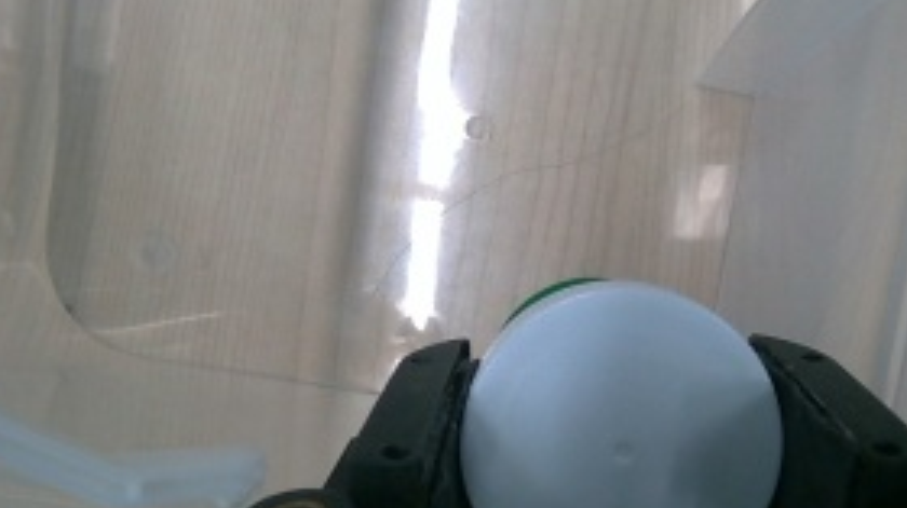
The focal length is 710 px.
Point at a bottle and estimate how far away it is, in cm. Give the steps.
Pixel: (613, 461)
Edges: (461, 441), (782, 441)
Size in the image = 782 - 461 = 321 px
Real size: about 4.0 cm
Depth = focal length * real size / size in the image = 710 * 4.0 / 321 = 8.8 cm
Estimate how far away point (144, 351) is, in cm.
18.5
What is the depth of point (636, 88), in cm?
17.8
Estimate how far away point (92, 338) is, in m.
0.185
